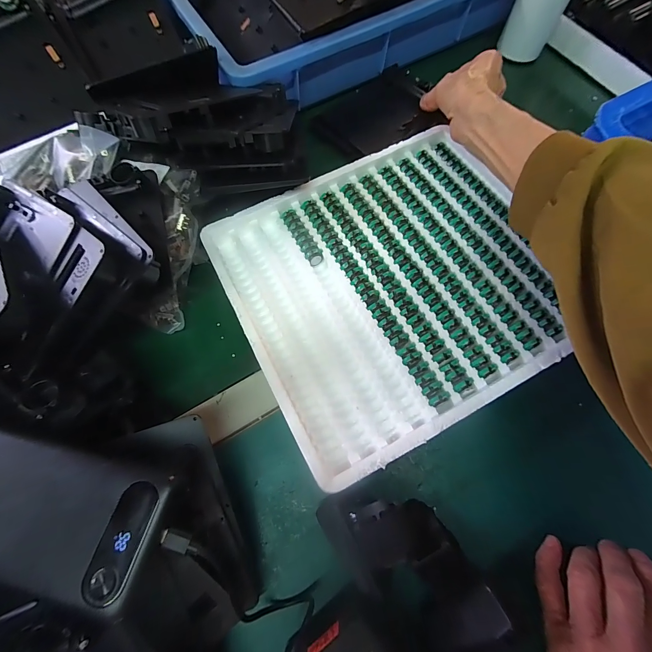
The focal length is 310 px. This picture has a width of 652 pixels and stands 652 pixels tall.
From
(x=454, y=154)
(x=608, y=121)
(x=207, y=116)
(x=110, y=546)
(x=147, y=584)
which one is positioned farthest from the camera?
(x=454, y=154)

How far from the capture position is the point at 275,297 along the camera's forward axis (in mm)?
312

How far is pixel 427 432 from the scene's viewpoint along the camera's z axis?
0.782ft

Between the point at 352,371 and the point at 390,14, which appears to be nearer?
the point at 352,371

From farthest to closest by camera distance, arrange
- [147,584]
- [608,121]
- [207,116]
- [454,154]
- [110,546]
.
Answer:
1. [454,154]
2. [207,116]
3. [608,121]
4. [147,584]
5. [110,546]

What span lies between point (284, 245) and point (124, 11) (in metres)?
0.37

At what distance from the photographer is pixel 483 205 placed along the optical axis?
33.1cm

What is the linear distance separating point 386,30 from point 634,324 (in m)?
0.42

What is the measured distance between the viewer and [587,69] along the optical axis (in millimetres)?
451

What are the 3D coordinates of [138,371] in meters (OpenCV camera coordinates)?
(-0.174, 0.042, 0.284)

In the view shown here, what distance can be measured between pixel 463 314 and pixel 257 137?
25.2cm

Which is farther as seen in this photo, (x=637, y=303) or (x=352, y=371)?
(x=352, y=371)

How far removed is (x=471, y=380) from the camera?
0.26 m

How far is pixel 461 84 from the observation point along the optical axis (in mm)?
286

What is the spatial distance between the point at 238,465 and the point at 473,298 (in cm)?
26.5

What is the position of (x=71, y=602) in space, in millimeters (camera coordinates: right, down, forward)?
(-131, 143, 158)

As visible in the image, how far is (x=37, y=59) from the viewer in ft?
1.16

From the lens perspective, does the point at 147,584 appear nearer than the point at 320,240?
Yes

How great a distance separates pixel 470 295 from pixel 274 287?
0.19 meters

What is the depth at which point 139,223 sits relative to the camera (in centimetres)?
28.3

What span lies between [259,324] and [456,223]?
0.23m

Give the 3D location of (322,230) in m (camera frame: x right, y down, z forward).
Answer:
(-0.003, -0.103, 0.327)

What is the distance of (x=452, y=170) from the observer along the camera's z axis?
35.2 cm
